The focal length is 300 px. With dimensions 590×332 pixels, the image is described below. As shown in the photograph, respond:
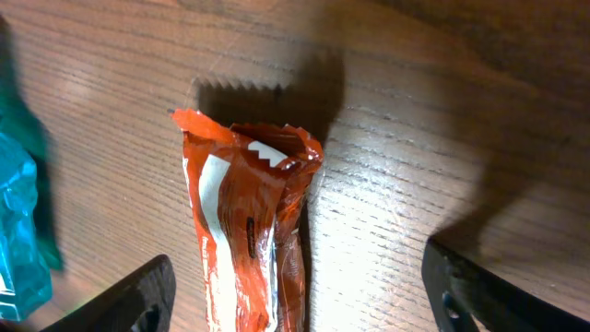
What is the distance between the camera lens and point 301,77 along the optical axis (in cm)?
8.5

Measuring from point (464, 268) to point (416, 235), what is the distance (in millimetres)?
17

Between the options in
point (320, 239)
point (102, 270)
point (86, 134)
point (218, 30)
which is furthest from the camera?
point (102, 270)

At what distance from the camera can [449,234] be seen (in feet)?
0.294

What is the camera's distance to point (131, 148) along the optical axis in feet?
0.412

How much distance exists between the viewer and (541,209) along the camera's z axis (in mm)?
77

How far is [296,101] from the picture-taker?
3.51 inches

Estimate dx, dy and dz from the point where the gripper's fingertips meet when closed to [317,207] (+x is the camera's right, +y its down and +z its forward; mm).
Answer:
(9, -20, 8)

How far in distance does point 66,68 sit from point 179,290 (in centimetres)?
11.9

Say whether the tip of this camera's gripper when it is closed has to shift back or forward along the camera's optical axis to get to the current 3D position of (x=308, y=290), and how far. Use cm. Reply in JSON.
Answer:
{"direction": "forward", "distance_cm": 2.9}

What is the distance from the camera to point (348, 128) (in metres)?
0.087

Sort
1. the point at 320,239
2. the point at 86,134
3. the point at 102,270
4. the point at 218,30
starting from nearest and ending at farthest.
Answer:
the point at 218,30, the point at 320,239, the point at 86,134, the point at 102,270

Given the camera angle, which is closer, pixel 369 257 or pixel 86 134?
pixel 369 257

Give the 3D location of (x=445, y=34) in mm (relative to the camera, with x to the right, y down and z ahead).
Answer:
(35, -30, 68)

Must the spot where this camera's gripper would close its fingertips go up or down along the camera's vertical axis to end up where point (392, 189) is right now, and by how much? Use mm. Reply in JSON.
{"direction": "up", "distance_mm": 27}

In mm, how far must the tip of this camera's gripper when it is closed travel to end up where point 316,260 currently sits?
22

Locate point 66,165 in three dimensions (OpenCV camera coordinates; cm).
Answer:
(-11.3, 0.0, 14.8)

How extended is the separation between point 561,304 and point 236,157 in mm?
103

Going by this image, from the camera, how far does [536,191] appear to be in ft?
0.248

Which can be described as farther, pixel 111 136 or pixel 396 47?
pixel 111 136

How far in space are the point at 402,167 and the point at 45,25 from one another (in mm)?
139

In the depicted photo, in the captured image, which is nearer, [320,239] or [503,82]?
[503,82]

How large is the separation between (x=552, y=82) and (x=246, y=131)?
7.4cm

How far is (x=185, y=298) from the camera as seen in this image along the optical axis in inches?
6.42

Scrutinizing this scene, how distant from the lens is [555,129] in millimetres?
69

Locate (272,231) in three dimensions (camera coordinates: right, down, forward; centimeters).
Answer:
(-0.6, 1.8, 8.3)

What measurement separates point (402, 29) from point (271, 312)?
0.089 meters
